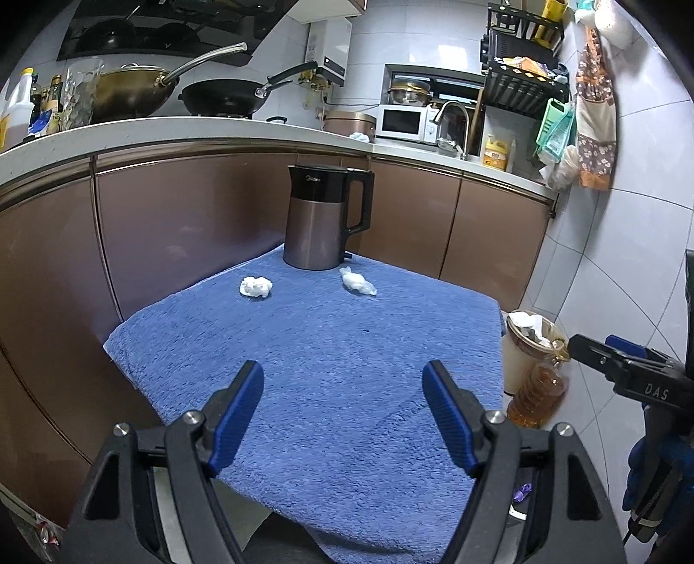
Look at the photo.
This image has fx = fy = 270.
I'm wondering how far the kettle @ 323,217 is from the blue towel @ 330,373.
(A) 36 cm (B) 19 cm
A
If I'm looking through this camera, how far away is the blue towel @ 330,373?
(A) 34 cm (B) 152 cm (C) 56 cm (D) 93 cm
A
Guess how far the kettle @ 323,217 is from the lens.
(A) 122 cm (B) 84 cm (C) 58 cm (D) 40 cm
C
